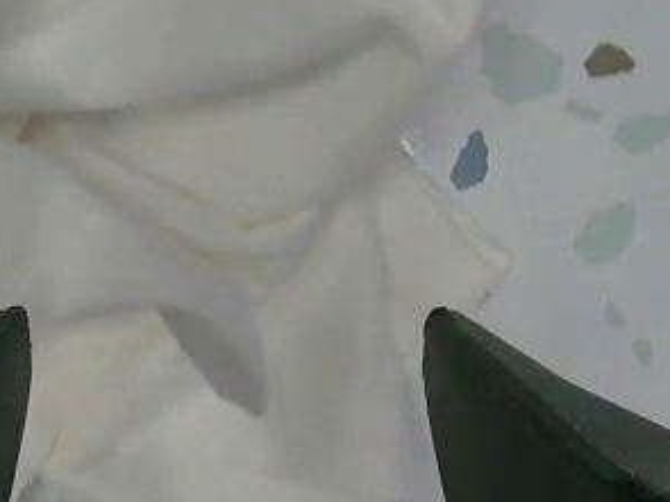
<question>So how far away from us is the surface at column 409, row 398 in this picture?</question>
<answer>Looks like 0.262 m.</answer>
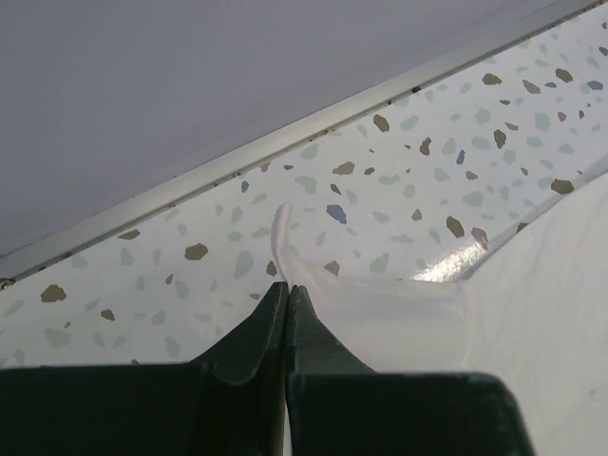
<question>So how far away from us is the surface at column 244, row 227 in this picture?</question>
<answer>Looks like 0.316 m.</answer>
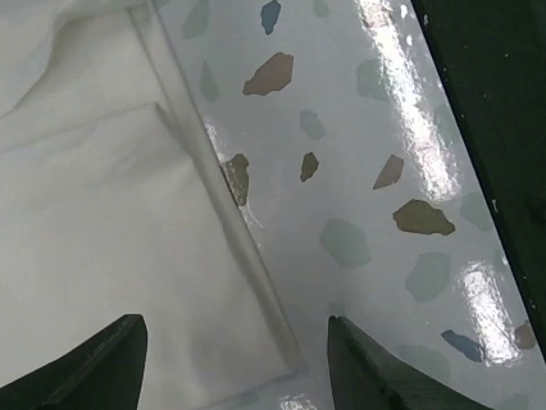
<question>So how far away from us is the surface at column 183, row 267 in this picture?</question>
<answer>Looks like 0.187 m.</answer>
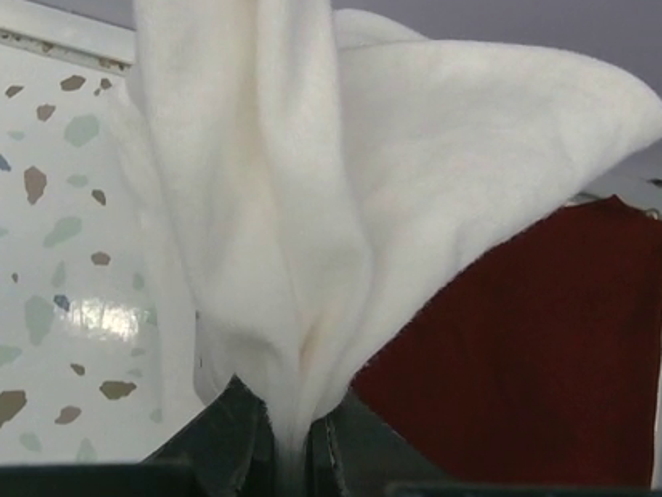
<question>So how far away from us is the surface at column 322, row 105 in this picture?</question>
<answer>Looks like 0.110 m.</answer>
